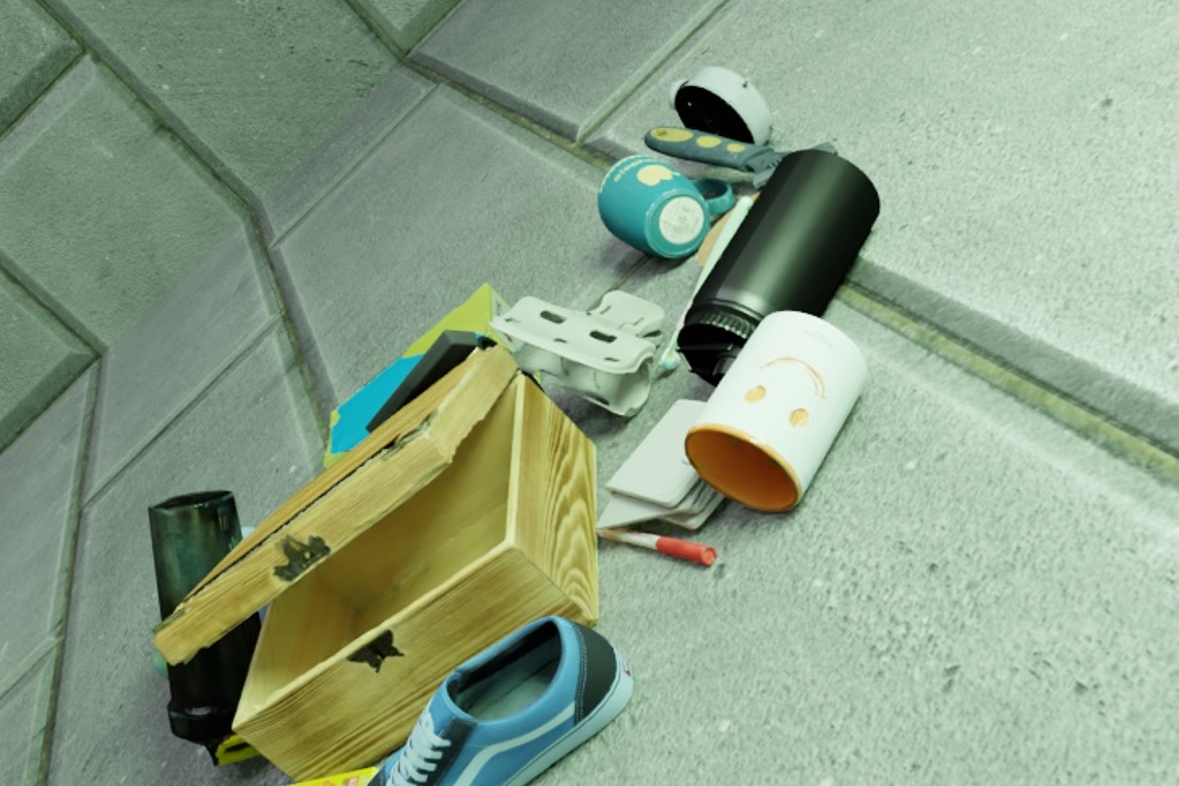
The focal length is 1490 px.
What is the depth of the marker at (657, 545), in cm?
102.7
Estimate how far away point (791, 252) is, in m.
1.044
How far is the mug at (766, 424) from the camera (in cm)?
96.1
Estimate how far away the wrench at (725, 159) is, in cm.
134.0
